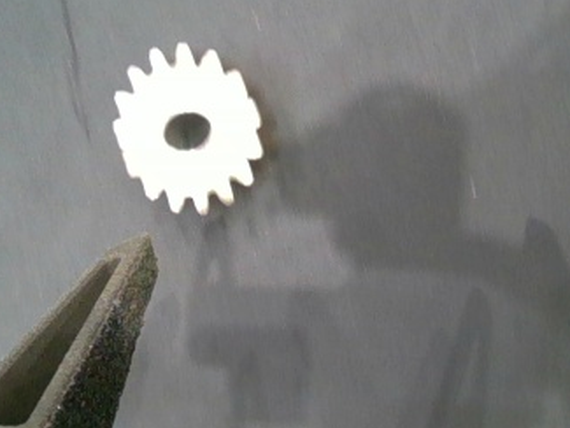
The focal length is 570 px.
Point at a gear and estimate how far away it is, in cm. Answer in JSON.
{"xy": [186, 125], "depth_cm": 16.6}
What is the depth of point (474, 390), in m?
0.193
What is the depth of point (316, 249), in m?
0.188
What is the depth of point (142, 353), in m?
0.203
